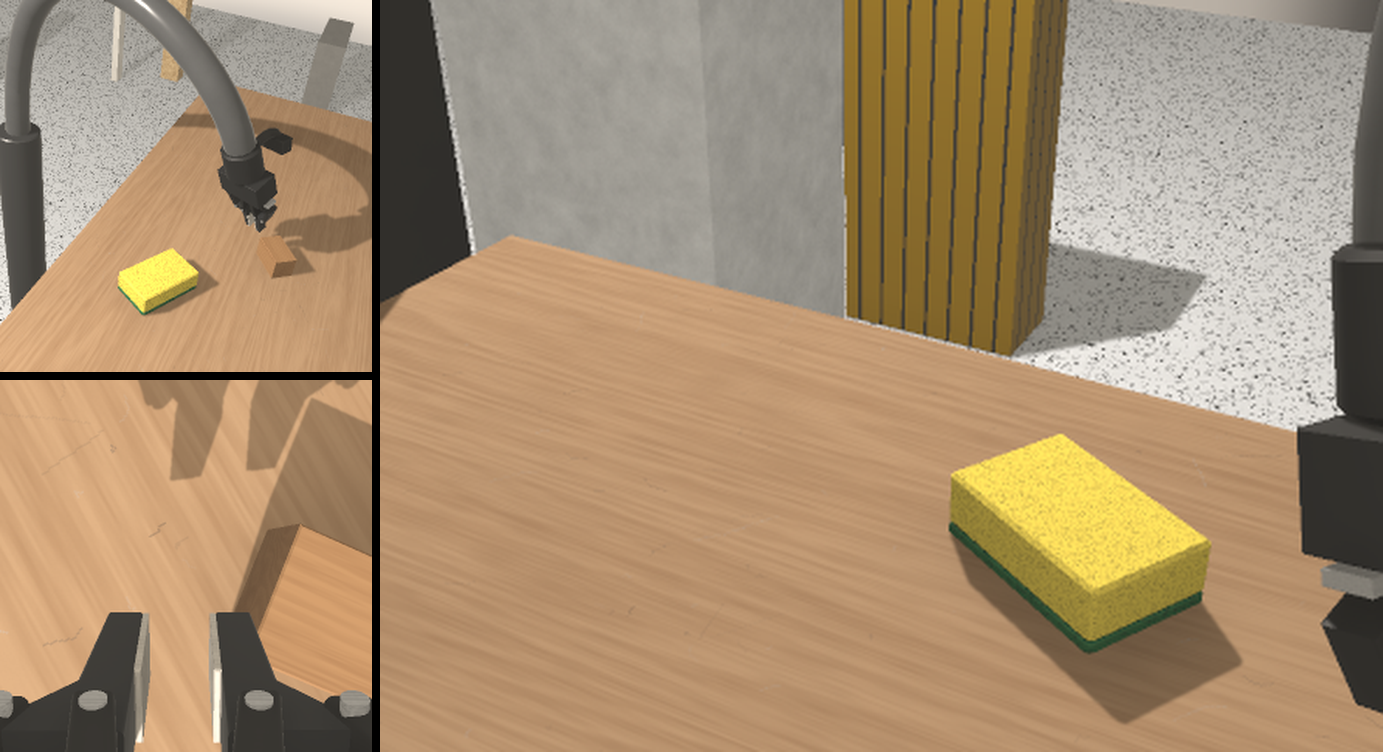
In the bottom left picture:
Along the camera's viewing axis, the spot at [22, 488] is 17 centimeters out.
Along the camera's viewing axis, the block at [369, 629] is 15 centimeters out.
Along the camera's viewing axis, the spot at [37, 496] is 17 centimeters out.
Along the camera's viewing axis, the spot at [94, 524] is 17 centimeters out.
Along the camera's viewing axis, the spot at [106, 563] is 17 centimeters out.
Along the camera's viewing axis, the spot at [9, 523] is 17 centimeters out.
